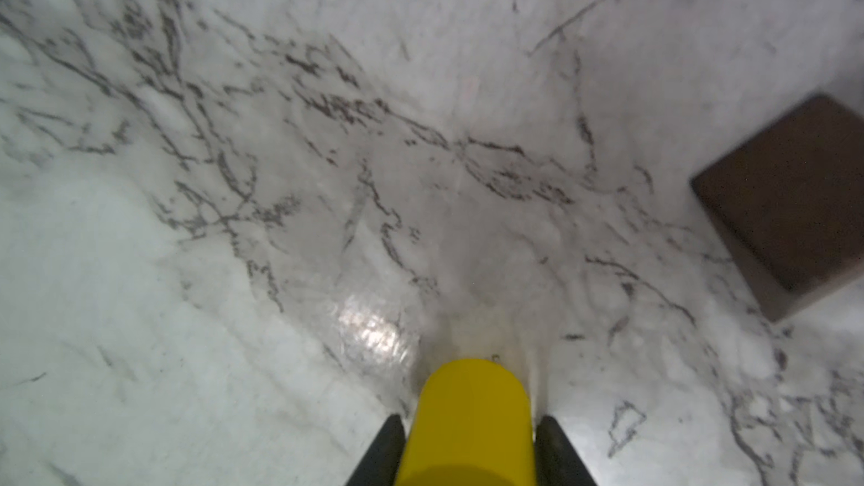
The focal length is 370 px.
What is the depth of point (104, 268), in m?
0.100
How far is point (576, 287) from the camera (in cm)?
9.0
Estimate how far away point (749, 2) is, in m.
0.072
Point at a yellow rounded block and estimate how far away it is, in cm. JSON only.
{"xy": [465, 485], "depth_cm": 6.8}
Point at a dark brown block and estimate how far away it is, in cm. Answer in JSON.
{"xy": [818, 199], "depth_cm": 6.8}
